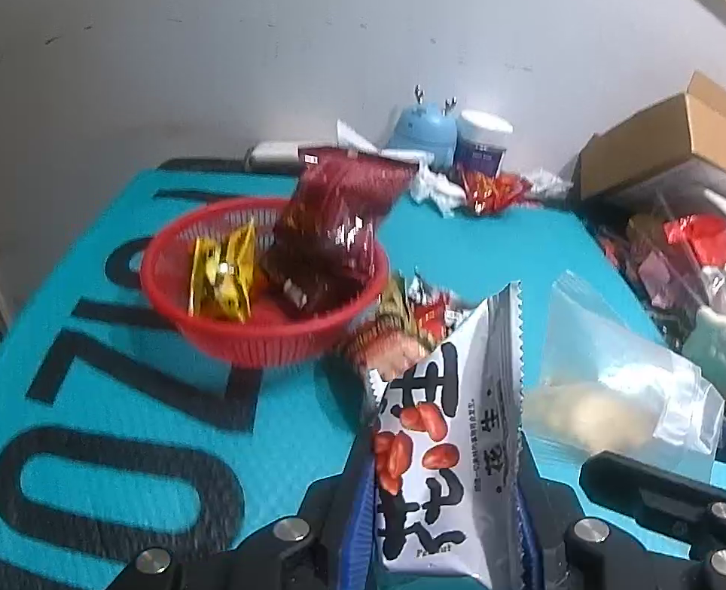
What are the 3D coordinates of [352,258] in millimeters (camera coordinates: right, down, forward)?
(-7, -25, 325)

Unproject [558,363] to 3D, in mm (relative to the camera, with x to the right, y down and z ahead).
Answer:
(62, 22, 137)

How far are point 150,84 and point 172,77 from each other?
33 millimetres

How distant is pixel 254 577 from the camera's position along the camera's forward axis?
6.6 centimetres

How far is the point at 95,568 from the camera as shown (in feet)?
0.603

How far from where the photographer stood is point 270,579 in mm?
65

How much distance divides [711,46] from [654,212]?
13.75 inches

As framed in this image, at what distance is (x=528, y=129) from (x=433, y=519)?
2.108 feet

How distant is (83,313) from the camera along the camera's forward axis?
329 mm

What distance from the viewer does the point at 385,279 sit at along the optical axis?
31.6 cm

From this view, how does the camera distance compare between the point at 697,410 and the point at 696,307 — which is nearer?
the point at 697,410

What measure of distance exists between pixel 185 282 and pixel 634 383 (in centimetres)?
32.2

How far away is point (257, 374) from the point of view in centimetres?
30.9

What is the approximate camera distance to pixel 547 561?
0.212 ft

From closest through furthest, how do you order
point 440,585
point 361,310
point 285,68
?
point 440,585, point 361,310, point 285,68

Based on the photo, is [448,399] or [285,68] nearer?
[448,399]

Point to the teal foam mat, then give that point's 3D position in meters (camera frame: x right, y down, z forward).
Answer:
(138,440), at (-0.143, 0.086, 0.254)

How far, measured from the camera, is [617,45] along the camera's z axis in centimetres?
52.8

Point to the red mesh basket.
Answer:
(258, 334)
